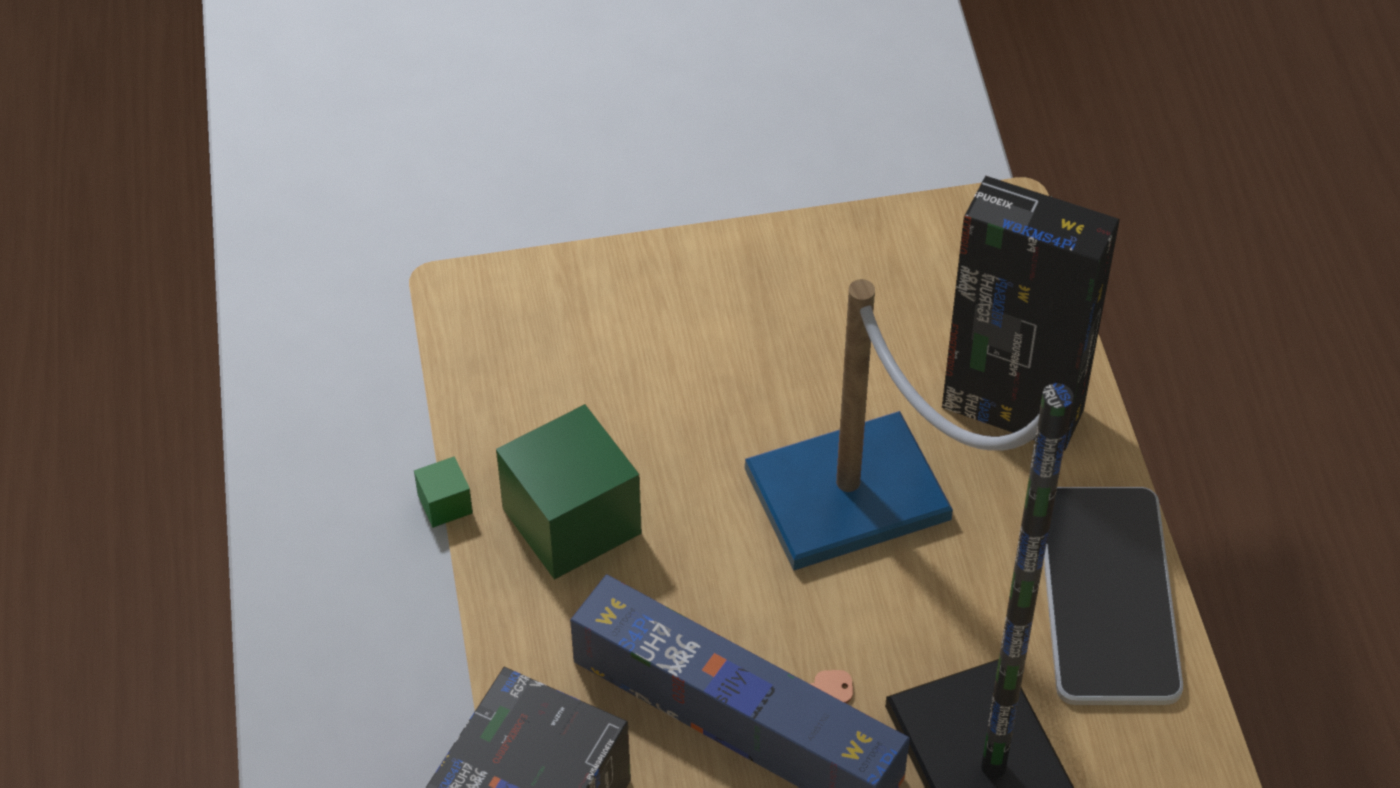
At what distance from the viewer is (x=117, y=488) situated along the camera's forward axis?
2.575m

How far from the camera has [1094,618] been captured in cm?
150.1

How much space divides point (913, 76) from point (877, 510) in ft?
1.237

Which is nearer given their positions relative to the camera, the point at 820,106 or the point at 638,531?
the point at 638,531

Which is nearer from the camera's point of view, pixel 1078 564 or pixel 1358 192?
pixel 1078 564

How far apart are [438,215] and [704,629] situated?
0.395 m

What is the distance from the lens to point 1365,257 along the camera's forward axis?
2752mm

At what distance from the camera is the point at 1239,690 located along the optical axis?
2428mm

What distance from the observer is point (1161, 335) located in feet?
8.819

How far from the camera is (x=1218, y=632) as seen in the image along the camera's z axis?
97.14 inches

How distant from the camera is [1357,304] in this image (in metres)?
2.712

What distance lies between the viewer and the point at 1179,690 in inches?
57.95

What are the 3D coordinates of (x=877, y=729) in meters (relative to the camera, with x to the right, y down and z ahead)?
(0.097, 0.183, 1.413)

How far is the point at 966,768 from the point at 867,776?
69 mm

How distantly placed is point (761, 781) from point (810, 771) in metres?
0.037

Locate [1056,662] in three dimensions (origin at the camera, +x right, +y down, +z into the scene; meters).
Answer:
(0.204, 0.154, 1.484)

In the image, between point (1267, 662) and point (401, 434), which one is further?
point (1267, 662)
